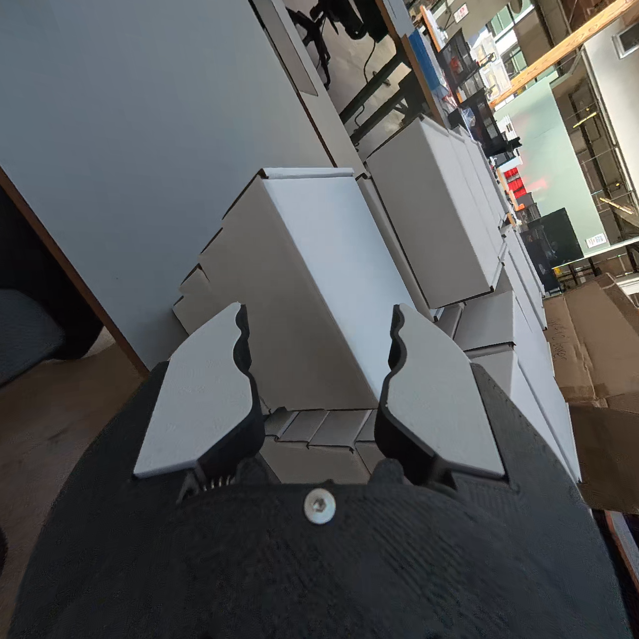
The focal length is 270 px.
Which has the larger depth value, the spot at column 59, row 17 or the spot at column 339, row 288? Probably the spot at column 59, row 17.
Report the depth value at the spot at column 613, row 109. 4640 millimeters.
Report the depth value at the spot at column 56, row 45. The depth is 294 millimeters.
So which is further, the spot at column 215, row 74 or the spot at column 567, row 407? The spot at column 215, row 74 is the farther one.
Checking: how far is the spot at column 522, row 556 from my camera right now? Roughly 44 millimeters.
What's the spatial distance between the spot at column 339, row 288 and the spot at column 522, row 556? Roughly 143 millimeters.
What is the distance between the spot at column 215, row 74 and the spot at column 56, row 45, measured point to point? Looks like 229 millimeters.
